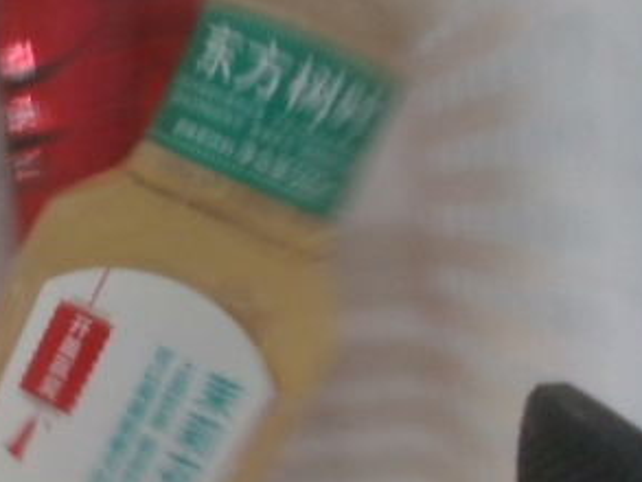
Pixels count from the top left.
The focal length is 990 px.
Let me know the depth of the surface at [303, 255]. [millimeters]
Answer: The depth is 196 mm.
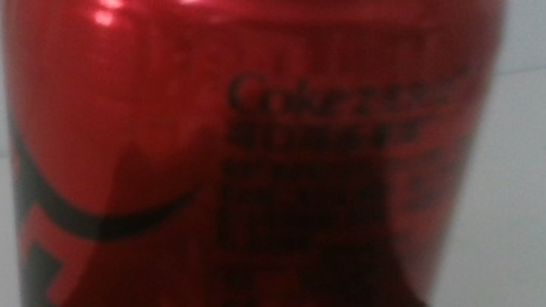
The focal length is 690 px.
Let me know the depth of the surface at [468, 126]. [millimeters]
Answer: The depth is 420 mm.
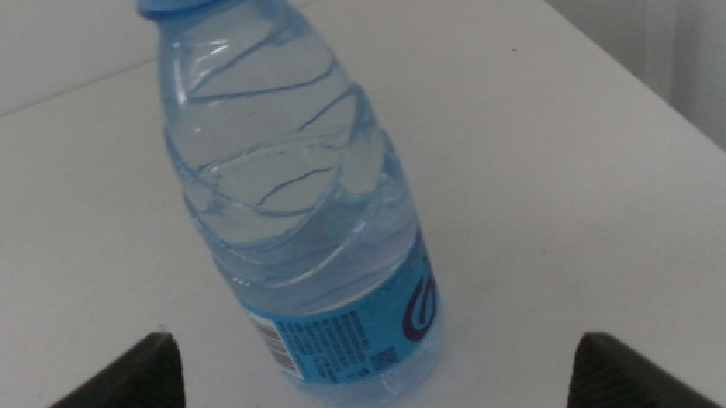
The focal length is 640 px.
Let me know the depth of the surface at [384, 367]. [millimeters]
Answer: The depth is 201 mm.
